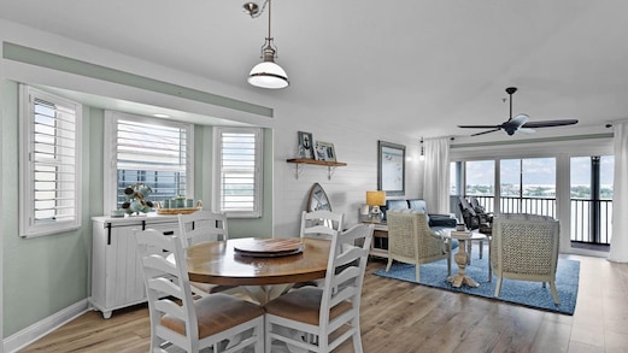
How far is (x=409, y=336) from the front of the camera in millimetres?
2514

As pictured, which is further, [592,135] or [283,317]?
[592,135]

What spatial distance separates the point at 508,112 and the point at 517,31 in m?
2.75

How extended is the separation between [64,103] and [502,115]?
222 inches

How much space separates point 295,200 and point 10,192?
2.86 meters

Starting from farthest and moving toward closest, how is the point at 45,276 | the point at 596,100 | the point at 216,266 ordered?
the point at 596,100 > the point at 45,276 > the point at 216,266

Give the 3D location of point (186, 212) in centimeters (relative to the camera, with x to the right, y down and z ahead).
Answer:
(-137, 40, 358)

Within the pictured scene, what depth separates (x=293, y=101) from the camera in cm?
443

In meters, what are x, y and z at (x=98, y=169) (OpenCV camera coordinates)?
(-2.13, -0.07, 3.36)

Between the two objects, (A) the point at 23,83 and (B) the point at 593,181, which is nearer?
(A) the point at 23,83

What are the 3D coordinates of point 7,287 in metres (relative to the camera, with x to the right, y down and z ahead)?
(-2.26, 0.83, 2.53)

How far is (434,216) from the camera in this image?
6291 millimetres

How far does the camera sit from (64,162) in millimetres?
2988

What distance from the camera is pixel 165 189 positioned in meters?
3.85

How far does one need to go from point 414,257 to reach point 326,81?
96.0 inches

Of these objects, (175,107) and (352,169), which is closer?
(175,107)

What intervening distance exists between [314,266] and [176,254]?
73 cm

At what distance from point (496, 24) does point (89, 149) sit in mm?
3810

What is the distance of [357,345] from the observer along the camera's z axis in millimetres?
2107

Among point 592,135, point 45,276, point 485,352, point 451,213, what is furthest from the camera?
point 451,213

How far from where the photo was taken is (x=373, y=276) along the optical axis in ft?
13.9

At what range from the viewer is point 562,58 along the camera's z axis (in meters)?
2.93

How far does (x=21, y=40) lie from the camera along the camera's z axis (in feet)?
8.45
